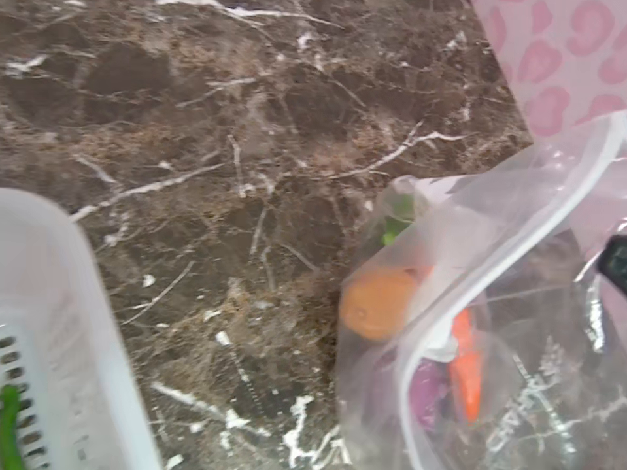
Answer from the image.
which farther the white perforated basket at column 71, row 290 or the spot at column 410, row 50 ... the spot at column 410, row 50
camera depth of the spot at column 90, row 261 ... 8.4 in
deeper object, the spot at column 112, row 401 vs the spot at column 19, row 42 ... the spot at column 19, row 42
the spot at column 278, row 221 distance from lens ... 15.1 in
the spot at column 182, row 202 depth from viewpoint ... 13.8 in
range to the spot at column 174, row 444 ... 11.6 in
